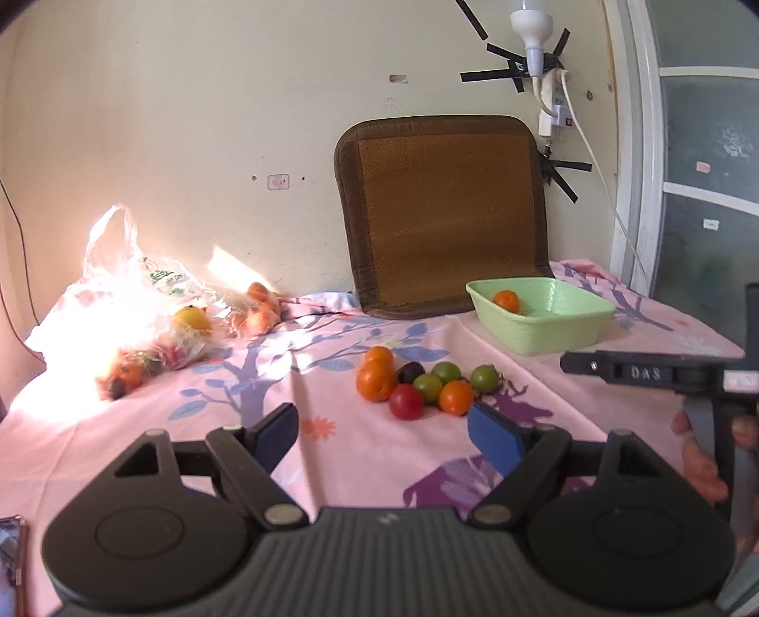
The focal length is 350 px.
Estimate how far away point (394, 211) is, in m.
0.559
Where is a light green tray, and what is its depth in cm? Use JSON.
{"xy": [562, 318], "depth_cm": 36.6}
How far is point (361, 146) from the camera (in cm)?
50.2
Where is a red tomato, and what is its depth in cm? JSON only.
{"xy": [407, 401], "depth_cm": 29.5}
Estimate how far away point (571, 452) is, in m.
0.084
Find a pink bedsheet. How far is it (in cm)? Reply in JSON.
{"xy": [354, 455], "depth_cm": 26.2}
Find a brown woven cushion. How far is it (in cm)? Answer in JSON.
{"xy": [444, 206], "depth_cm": 57.3}
